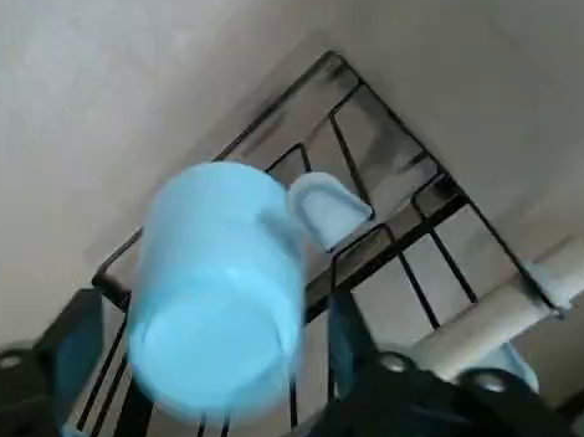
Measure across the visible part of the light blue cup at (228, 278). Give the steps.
Real size ≈ 8.8 cm
Edges: (165, 409), (276, 180)
Apparent size = √((276 − 165)² + (409 − 180)²) = 254 px
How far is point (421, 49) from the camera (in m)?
0.292
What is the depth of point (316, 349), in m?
0.360
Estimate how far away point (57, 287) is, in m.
0.348
